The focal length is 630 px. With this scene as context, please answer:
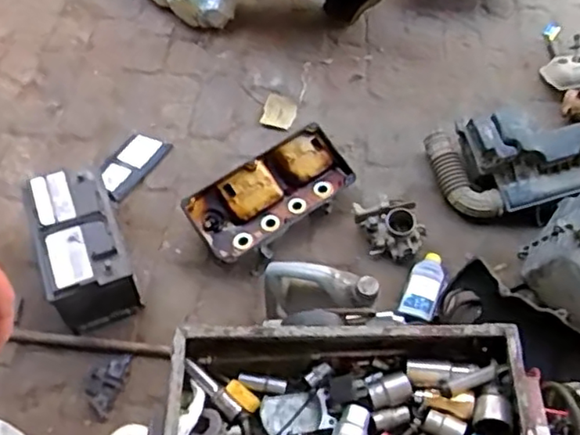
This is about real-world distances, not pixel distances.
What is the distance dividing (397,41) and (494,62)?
11.62 inches

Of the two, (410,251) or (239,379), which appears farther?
(410,251)

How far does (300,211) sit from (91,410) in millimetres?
640

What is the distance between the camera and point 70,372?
1349mm

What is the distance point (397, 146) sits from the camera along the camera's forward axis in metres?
1.65

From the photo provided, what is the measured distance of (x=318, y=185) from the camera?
1.56 metres

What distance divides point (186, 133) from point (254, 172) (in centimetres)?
26.9

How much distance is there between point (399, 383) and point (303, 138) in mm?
1027

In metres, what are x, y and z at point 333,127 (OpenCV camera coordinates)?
(0.119, -0.246, 1.697)

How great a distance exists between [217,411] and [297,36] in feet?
4.99

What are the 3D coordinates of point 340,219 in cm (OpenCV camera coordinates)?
(12.4, 0.5, 154.1)

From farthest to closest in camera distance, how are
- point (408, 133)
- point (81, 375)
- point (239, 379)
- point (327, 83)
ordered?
point (327, 83)
point (408, 133)
point (81, 375)
point (239, 379)

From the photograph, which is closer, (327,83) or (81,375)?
(81,375)

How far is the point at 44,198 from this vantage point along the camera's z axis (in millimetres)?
1368

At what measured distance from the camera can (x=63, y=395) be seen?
4.338 ft

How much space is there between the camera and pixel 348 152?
5.532 ft

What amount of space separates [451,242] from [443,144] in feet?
0.86

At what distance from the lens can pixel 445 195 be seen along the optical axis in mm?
1556

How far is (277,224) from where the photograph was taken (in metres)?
1.50

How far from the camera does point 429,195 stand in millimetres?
1614

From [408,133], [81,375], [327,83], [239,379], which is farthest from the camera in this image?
[327,83]

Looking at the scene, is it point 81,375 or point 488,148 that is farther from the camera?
point 488,148

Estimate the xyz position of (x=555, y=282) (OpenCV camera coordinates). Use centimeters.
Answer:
(53.8, 13.1, 124.7)
